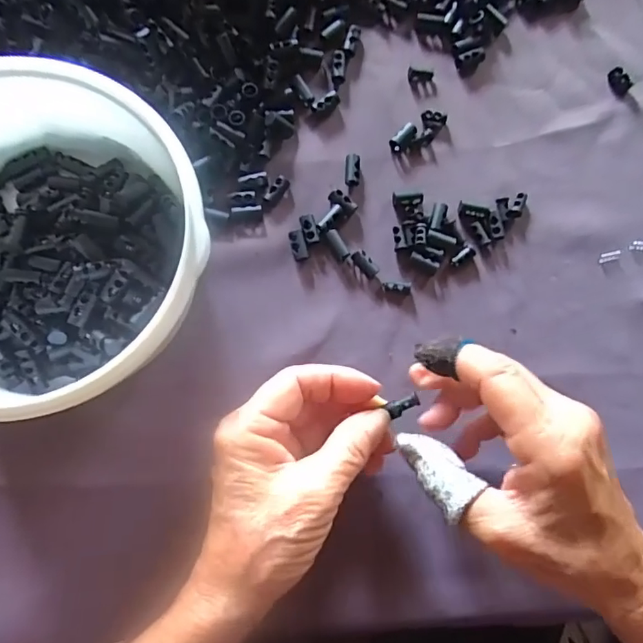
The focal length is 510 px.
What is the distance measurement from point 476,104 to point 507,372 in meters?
0.204

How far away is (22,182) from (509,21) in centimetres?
32.9

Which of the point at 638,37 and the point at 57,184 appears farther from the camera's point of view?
the point at 638,37

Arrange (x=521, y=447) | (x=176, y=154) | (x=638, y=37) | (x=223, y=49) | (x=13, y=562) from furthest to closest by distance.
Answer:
(x=638, y=37) > (x=223, y=49) > (x=13, y=562) > (x=176, y=154) > (x=521, y=447)

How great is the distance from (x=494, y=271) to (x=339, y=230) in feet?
0.332

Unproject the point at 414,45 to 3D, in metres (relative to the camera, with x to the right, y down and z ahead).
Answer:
(0.062, -0.185, 0.345)

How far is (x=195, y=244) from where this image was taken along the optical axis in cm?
23.5

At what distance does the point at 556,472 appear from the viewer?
0.205 m

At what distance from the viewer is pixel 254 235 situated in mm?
312

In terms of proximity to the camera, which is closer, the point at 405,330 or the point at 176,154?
the point at 176,154

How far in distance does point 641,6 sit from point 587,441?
0.334 metres

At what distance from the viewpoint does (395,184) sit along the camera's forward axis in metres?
0.326

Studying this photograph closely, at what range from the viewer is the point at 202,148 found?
299mm

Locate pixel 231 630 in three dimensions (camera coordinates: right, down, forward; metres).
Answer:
(-0.039, 0.132, 0.220)

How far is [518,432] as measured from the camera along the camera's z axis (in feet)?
0.704

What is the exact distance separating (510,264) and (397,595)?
0.207m

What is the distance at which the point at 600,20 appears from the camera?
0.360 metres

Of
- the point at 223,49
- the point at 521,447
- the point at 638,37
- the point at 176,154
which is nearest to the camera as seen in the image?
the point at 521,447

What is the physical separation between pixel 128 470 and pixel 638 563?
25.4cm

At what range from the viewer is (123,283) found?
0.861ft

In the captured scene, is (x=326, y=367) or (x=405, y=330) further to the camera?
(x=405, y=330)

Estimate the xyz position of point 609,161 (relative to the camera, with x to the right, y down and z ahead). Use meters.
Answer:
(0.190, -0.106, 0.340)

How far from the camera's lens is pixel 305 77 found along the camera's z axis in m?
0.328
